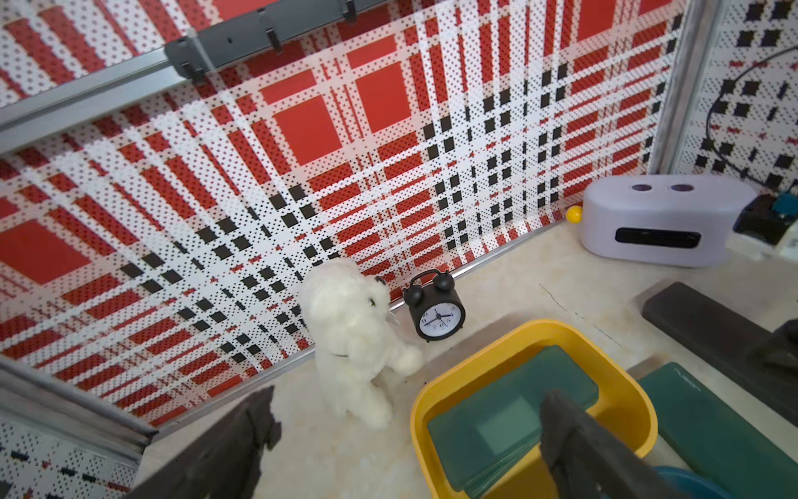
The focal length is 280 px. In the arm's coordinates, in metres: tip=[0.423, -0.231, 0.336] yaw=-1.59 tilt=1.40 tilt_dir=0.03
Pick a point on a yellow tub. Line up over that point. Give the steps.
Yellow tub: pixel (621, 409)
Where the gripper would land: below the picture
Offset right in the picture ≈ 0.180 m
Offset up in the picture ≈ 0.106 m
Picture right, in the arm's axes = (cos(yaw), sin(yaw)) = (cos(-1.59), sin(-1.59)) = (-0.019, -1.000)
Picture up, in the arm's axes = (-sin(yaw), cos(yaw)) = (1.000, -0.019)
Move = offset right × picture right + offset up × picture up = 0.180 × (-0.019, -1.000) + 0.106 × (1.000, -0.019) = (0.103, -0.182) m
New position = tip + move = (0.423, -0.231) + (0.103, -0.182) = (0.526, -0.413) m
Distance to move = √(0.103² + (-0.182)²) = 0.209 m
Lined up already (within 0.02 m)? 0.209 ≥ 0.02, so no
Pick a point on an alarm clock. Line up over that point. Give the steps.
Alarm clock: pixel (433, 300)
Where the gripper would land: below the picture
Offset right in the picture ≈ -0.016 m
Offset up in the picture ≈ 0.259 m
Picture right, in the arm's axes = (cos(yaw), sin(yaw)) = (cos(-1.59), sin(-1.59)) = (-0.019, -1.000)
Picture up, in the arm's axes = (-sin(yaw), cos(yaw)) = (1.000, -0.019)
Move = offset right × picture right + offset up × picture up = -0.016 × (-0.019, -1.000) + 0.259 × (1.000, -0.019) = (0.259, 0.011) m
New position = tip + move = (0.423, -0.231) + (0.259, 0.011) = (0.682, -0.220) m
Distance to move = √(0.259² + 0.011²) = 0.259 m
Lined up already (within 0.02 m)? 0.259 ≥ 0.02, so no
